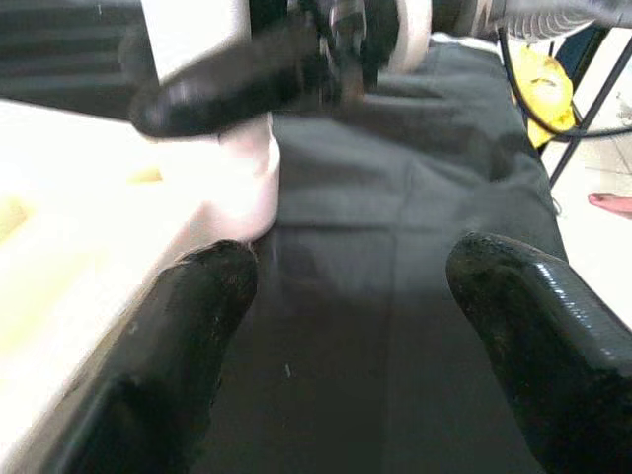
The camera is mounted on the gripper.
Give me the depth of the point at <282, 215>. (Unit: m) Roughly 0.262 m
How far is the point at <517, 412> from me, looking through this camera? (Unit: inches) Roughly 2.7 in
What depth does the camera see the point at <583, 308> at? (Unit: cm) Roughly 6.3 cm
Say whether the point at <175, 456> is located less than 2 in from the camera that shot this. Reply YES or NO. NO
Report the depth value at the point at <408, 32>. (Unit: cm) Roughly 13.3 cm
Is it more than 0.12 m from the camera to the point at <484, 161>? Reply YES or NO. YES
